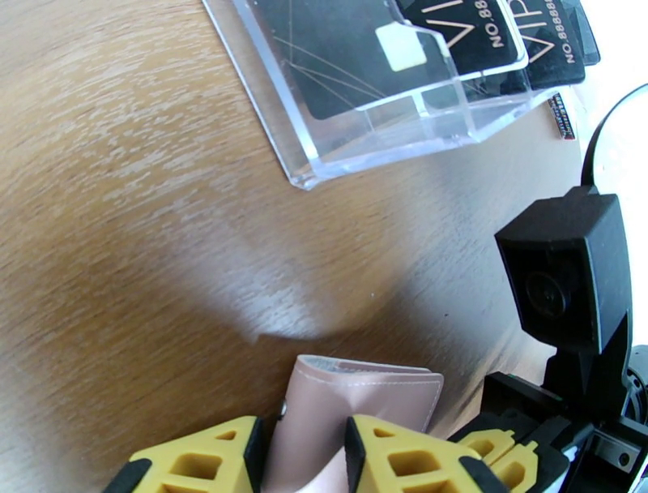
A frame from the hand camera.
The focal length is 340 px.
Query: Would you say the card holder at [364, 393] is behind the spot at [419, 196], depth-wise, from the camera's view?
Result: No.
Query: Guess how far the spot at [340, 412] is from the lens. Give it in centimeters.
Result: Around 8.3 cm.
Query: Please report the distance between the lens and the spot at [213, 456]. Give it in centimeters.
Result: Around 6.5 cm.
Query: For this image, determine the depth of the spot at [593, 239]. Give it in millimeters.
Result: Around 65 mm.
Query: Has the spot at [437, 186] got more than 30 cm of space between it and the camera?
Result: No.
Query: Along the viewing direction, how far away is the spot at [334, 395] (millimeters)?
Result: Around 81 mm.
